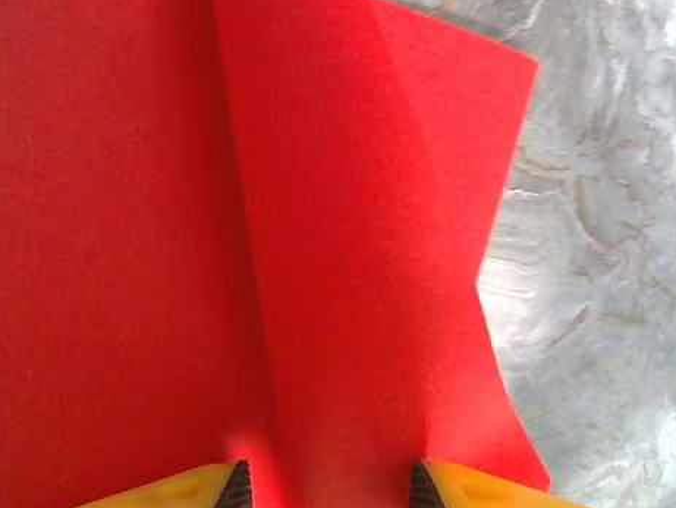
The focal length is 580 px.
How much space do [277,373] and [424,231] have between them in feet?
0.111

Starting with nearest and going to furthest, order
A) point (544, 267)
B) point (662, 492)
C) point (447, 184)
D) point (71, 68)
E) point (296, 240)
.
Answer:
point (71, 68), point (296, 240), point (447, 184), point (544, 267), point (662, 492)

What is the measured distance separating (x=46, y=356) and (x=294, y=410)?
39 millimetres

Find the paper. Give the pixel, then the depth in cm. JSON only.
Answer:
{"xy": [141, 219], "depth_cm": 6.9}

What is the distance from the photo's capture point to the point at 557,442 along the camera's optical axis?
7.89 inches

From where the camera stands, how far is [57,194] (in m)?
0.063

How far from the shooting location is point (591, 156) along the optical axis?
153mm

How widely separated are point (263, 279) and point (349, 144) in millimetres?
23

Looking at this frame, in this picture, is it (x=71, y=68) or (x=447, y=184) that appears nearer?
(x=71, y=68)

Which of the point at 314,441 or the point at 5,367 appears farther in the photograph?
the point at 314,441

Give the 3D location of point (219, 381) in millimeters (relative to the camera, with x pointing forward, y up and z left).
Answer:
(82, -18, 17)

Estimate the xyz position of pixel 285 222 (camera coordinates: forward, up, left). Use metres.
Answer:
(0.082, 0.004, 0.008)

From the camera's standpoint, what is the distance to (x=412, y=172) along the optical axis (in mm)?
93

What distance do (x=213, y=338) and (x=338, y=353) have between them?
2.2cm

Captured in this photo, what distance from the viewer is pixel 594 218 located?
16.6 cm

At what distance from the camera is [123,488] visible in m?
0.076

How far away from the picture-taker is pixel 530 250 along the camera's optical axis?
0.144 m

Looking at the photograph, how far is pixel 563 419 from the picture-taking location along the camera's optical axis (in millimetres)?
199
